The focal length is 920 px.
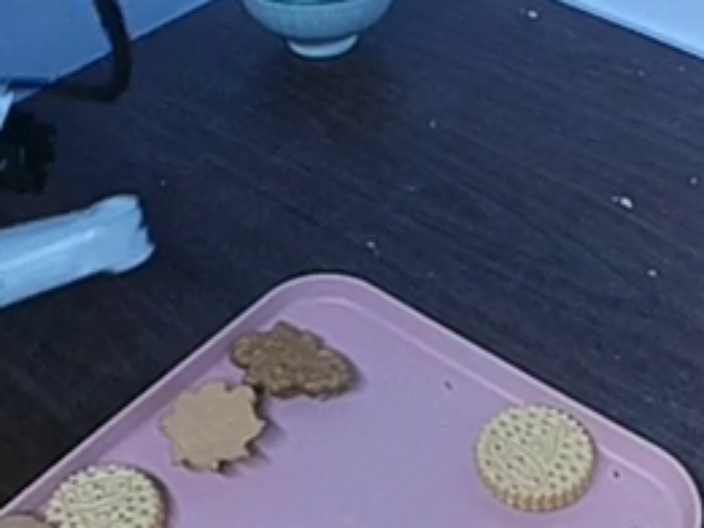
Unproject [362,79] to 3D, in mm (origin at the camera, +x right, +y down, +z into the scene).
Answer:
(6, -119, 584)

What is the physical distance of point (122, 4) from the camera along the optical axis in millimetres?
676

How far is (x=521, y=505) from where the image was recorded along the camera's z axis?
0.34m

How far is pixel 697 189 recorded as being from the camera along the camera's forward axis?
491 millimetres

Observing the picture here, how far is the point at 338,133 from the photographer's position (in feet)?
1.78

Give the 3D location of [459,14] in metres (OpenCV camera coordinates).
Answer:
(0.077, -0.181, 0.644)

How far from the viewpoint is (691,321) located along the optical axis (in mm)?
419

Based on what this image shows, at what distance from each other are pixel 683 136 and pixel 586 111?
0.205 ft

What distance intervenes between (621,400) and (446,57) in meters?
0.30

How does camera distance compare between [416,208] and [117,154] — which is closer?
[416,208]

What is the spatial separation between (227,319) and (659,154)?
26.8cm

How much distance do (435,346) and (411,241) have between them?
78 mm

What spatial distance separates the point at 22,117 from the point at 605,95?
0.36m

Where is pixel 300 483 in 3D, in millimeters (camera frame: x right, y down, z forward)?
(-21, 89, 364)

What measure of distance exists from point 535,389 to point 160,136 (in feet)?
0.94

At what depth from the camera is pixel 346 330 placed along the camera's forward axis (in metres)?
0.42

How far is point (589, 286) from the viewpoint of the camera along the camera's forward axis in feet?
1.44

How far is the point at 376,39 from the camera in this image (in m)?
0.62

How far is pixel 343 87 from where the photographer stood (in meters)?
0.58
